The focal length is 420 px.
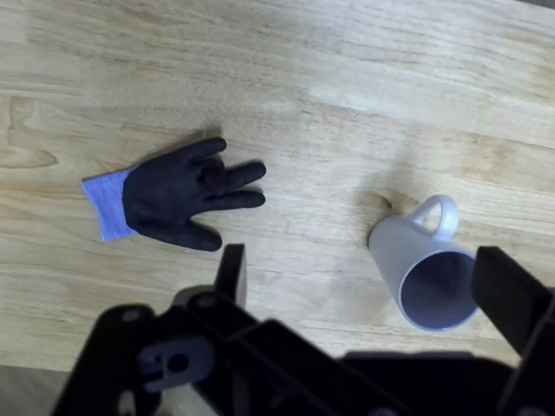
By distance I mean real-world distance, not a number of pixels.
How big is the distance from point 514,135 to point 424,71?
13.1 cm

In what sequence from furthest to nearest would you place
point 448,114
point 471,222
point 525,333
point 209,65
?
point 471,222
point 448,114
point 209,65
point 525,333

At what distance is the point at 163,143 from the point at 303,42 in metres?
0.18

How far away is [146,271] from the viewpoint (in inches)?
19.57

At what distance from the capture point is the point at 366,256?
0.51 meters

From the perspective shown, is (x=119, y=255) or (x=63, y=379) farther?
(x=63, y=379)

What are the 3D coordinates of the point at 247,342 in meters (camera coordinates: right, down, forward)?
(-0.006, 0.029, 0.091)

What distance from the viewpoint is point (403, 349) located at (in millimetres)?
552

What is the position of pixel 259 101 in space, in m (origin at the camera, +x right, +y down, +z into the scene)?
(-0.019, -0.112, 0.450)

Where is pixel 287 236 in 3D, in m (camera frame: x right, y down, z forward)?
(0.012, 0.034, 0.496)

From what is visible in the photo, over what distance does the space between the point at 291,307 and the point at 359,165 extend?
7.59 inches

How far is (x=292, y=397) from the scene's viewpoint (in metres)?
0.08

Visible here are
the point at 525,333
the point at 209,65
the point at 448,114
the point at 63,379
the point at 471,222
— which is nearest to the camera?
the point at 525,333

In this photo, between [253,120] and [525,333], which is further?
[253,120]

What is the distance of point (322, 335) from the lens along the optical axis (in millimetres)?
538

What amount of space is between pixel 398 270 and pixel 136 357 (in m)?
0.33

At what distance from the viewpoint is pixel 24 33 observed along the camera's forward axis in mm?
417

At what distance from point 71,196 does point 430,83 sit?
40.8 cm

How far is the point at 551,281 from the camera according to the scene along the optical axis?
0.54 meters

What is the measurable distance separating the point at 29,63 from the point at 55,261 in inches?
8.42

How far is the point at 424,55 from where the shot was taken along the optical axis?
447 millimetres

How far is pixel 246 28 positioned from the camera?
1.404 feet
